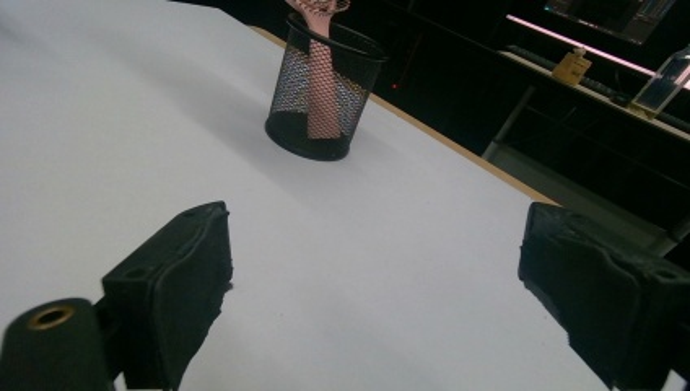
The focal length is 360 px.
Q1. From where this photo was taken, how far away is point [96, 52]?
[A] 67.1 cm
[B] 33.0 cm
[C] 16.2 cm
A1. B

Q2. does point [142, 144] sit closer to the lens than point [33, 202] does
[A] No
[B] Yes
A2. A

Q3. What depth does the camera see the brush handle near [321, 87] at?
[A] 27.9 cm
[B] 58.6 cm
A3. A

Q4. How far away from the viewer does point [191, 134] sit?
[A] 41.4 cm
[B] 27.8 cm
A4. B

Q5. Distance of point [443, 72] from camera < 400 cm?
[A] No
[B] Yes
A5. B

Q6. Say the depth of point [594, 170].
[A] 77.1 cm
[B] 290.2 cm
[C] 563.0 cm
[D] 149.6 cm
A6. D

